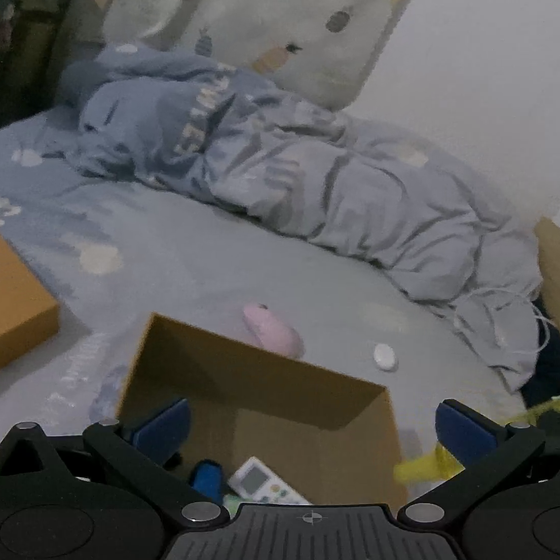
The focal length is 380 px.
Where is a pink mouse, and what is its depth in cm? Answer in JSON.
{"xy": [276, 337], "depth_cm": 57.7}
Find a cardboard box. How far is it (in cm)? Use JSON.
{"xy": [324, 428], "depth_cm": 50.4}
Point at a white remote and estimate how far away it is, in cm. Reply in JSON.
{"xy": [254, 481], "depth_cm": 38.4}
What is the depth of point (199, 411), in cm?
43.2
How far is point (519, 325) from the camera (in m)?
1.015
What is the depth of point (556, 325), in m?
1.185
